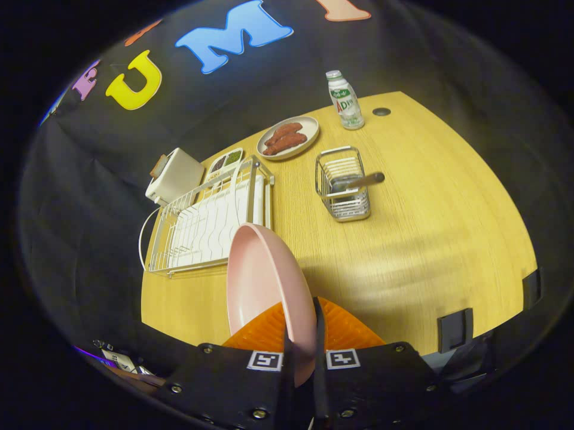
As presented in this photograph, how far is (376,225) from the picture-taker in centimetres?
31.0

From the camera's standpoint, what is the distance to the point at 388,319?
21.3cm

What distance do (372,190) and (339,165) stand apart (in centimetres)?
8.6

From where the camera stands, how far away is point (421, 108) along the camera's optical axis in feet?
1.279

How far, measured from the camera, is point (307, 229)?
1.221 ft

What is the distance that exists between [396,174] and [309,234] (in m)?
0.224

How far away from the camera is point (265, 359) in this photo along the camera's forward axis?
59 millimetres

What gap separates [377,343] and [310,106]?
76.8 centimetres

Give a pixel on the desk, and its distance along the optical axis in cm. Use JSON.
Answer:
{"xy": [426, 239], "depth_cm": 25.2}

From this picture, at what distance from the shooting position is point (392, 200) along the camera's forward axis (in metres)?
0.319

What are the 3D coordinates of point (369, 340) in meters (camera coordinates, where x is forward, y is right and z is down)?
(0.072, 0.039, 0.072)

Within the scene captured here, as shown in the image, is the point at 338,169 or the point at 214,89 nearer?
the point at 338,169

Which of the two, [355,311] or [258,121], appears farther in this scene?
[258,121]

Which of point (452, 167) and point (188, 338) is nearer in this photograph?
point (452, 167)

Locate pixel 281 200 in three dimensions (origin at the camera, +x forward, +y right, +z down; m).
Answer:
(0.446, -0.013, -0.037)

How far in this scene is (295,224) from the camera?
0.393 metres

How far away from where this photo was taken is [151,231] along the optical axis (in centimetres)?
88.1

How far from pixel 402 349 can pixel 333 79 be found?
515 millimetres
